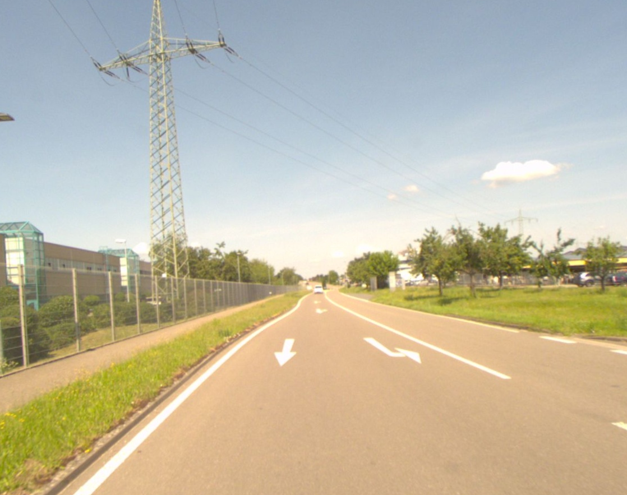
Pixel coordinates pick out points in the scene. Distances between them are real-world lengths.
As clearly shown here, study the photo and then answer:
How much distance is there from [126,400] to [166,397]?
0.79 m

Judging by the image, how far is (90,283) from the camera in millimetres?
13180

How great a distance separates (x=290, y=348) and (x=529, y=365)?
5.88m

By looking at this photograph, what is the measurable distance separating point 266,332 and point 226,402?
10900 millimetres

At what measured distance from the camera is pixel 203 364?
33.7 ft

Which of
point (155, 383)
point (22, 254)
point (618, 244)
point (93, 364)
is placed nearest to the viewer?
point (155, 383)

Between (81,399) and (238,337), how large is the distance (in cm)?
885

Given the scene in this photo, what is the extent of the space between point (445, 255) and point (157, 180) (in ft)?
110

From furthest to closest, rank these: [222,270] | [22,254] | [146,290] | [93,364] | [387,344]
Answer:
[22,254] > [222,270] > [146,290] > [387,344] > [93,364]

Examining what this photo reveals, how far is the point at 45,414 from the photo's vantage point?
5.72 m

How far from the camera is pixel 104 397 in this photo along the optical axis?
6887mm

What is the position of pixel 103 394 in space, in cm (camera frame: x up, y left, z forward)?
(-209, 301, 692)

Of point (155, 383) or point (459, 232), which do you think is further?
point (459, 232)

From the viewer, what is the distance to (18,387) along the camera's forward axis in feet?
27.5

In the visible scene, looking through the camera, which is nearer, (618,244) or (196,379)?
(196,379)

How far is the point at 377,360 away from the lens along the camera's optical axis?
11.3 meters

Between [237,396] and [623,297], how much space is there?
25343 mm

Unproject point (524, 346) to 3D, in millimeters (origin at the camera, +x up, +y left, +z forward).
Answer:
(-2591, -5377, 13378)

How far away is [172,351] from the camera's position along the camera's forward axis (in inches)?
449

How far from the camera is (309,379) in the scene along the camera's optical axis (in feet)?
29.7

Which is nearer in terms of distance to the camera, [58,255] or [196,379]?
[196,379]

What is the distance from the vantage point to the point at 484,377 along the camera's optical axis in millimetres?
8998

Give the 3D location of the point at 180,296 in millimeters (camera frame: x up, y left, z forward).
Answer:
(-2329, 6286, 23337)
